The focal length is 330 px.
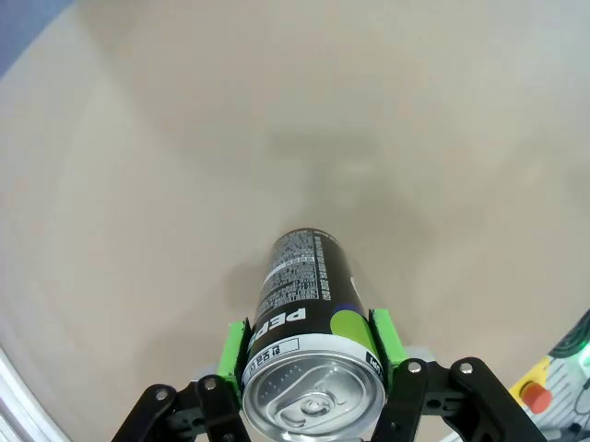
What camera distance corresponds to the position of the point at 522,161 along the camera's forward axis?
9.72 inches

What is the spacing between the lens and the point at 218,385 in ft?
0.323

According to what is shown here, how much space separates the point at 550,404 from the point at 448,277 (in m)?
0.465

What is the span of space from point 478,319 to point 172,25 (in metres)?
0.369

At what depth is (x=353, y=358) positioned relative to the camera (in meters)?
0.099

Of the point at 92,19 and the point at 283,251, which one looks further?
the point at 92,19

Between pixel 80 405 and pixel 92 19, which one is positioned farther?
pixel 80 405

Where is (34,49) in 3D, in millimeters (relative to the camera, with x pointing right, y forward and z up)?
(-269, 233, 183)

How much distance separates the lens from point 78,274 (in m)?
0.254

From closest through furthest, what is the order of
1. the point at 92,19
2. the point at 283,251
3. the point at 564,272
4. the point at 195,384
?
the point at 195,384
the point at 283,251
the point at 92,19
the point at 564,272

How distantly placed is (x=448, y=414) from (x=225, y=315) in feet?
0.647

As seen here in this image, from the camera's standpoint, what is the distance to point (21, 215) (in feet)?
0.816

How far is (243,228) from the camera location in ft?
0.823

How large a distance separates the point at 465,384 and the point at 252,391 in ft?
0.228

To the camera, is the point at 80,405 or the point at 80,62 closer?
the point at 80,62

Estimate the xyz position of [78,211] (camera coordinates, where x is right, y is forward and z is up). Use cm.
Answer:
(-18.8, 24.9, 1.3)

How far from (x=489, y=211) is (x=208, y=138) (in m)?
0.236

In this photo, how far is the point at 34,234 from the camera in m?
0.251

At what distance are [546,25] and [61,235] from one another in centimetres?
52.6

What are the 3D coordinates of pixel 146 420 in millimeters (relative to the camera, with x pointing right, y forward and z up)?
(-45, 83, -59)

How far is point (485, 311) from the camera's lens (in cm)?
25.8

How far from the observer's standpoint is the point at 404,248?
0.253 meters

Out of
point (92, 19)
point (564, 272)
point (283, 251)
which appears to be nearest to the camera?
point (283, 251)
